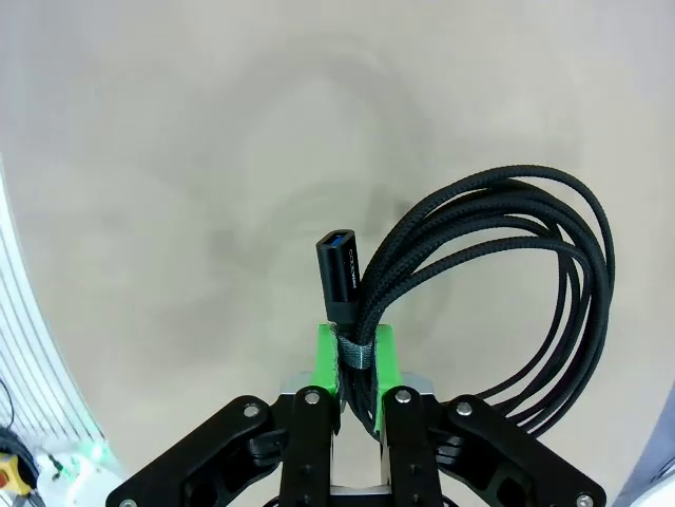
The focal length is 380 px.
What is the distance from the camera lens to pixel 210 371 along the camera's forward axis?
0.254m

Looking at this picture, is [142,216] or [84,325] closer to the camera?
[142,216]

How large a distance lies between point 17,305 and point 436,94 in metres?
0.566

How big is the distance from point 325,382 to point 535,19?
0.776 feet

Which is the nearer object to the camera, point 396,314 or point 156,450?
point 396,314

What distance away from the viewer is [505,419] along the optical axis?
9.6cm

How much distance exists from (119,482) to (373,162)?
63.4 centimetres

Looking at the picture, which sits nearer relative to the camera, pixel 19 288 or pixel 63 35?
pixel 63 35

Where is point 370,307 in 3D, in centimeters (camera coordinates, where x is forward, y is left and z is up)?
(14.2, -1.2, -1.7)

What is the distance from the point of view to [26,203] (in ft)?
0.684

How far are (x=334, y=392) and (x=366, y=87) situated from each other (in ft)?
0.527

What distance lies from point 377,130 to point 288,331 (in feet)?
0.447

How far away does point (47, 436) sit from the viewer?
47.6cm

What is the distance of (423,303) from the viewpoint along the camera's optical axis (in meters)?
0.241

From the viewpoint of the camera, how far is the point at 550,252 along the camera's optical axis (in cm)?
23.2

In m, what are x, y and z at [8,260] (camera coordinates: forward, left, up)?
(0.375, 0.443, 0.004)

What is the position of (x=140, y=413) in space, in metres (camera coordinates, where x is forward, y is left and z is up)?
(0.270, 0.163, -0.124)

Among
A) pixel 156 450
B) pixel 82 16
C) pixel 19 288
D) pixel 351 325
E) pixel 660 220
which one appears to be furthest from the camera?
pixel 19 288

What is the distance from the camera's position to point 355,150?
20.8 centimetres

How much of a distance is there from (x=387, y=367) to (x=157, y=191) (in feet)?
0.566

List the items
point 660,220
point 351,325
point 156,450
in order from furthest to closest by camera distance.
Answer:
1. point 156,450
2. point 660,220
3. point 351,325

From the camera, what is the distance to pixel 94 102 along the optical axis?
0.190m

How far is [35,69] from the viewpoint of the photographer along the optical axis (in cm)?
17.7
